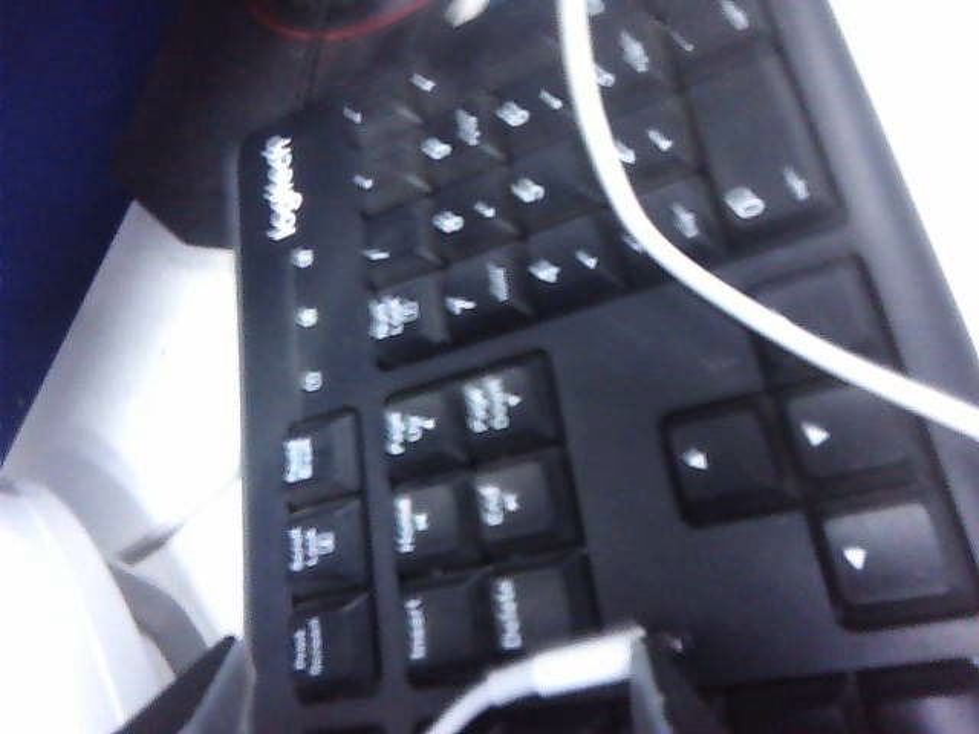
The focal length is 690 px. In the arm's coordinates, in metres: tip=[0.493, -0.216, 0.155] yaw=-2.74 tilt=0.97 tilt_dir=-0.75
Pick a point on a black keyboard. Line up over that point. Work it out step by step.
Black keyboard: pixel (612, 396)
Going straight down, the gripper lands at: (541, 643)
Gap right in the image ~ 0.014 m
Gap up in the image ~ 0.044 m
Image right, in the arm's axes = (cos(yaw), sin(yaw)) = (cos(-2.74), sin(-2.74)) = (-0.920, -0.391)
Image up, in the arm's axes = (-sin(yaw), cos(yaw)) = (0.391, -0.920)
Move = gap right * image right + gap up * image up = 0.014 * (-0.920, -0.391) + 0.044 * (0.391, -0.920) = (0.004, -0.046) m
Goal = tip + move = (0.493, -0.216) + (0.004, -0.046) = (0.497, -0.262) m
Distance to move = sqrt(0.004**2 + (-0.046)**2) = 0.046 m
Lined up before moving (within 0.02 m)? 0.046 >= 0.02, so no
